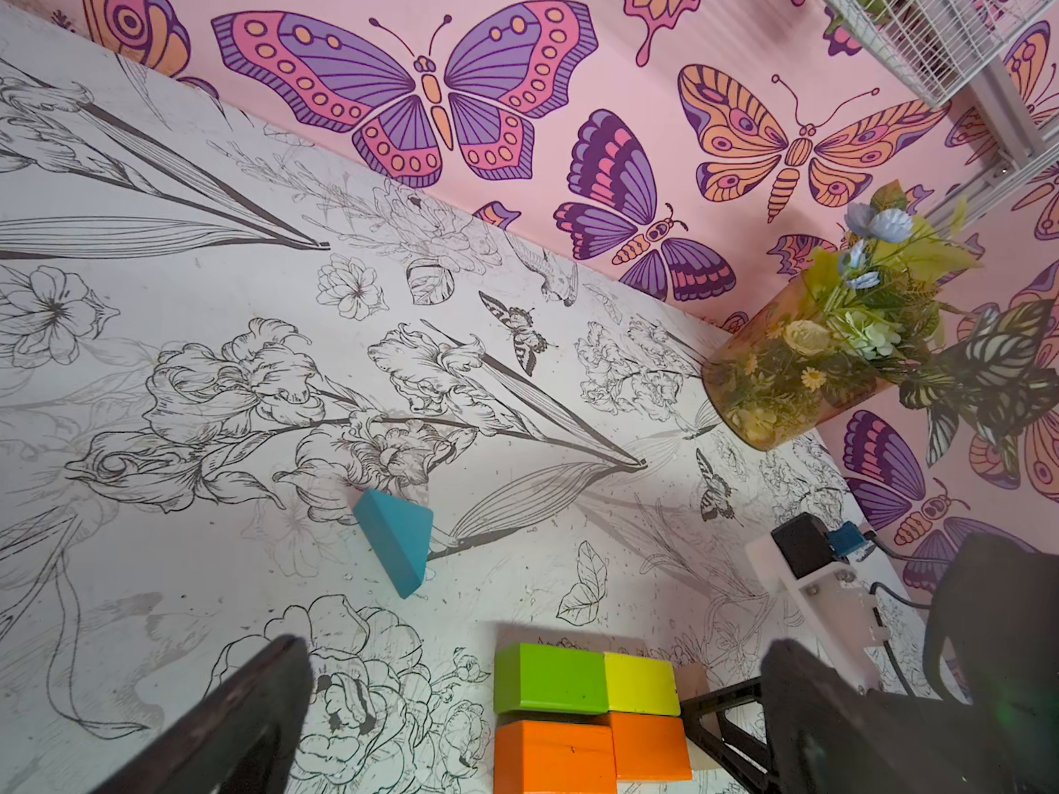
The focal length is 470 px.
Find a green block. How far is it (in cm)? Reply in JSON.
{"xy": [550, 678], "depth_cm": 26.3}
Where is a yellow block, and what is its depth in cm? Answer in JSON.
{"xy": [642, 687], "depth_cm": 29.4}
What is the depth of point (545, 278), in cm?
55.2
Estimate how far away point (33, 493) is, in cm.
20.7
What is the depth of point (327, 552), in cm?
26.2
